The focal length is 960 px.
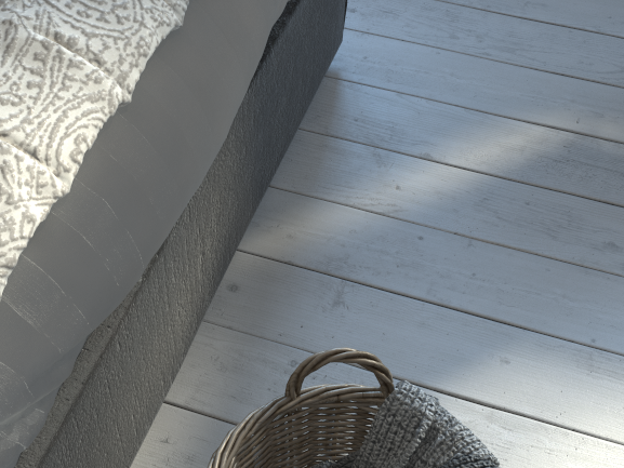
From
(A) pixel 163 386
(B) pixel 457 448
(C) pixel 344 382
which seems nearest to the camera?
(B) pixel 457 448

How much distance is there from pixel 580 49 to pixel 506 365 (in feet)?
2.64

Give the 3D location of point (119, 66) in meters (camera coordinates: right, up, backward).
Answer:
(-0.20, 0.17, -1.01)

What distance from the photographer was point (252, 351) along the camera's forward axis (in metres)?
1.45

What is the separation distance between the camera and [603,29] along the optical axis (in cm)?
202

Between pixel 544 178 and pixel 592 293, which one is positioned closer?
pixel 592 293

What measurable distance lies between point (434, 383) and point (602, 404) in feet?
0.80

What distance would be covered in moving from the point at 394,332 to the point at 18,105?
2.45 ft

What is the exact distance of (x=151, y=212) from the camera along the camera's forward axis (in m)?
1.03

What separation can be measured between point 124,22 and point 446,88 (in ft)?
3.16

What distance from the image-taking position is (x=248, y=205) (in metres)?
1.53

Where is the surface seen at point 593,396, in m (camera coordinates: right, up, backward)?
(0.41, -0.24, -1.42)

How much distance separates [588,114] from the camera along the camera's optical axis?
6.06ft

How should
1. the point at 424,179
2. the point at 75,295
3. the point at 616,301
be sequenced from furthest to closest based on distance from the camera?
the point at 424,179, the point at 616,301, the point at 75,295

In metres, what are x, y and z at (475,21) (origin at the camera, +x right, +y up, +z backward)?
(0.33, 0.43, -2.03)

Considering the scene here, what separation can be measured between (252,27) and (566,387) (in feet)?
2.27

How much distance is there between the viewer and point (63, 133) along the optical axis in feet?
3.05

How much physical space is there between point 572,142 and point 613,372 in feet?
1.65

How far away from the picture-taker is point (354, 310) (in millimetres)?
1512

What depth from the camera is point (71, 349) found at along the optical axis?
3.18 ft

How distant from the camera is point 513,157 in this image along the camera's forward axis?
176cm

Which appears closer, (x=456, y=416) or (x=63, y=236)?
(x=63, y=236)

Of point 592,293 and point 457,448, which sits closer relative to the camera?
point 457,448
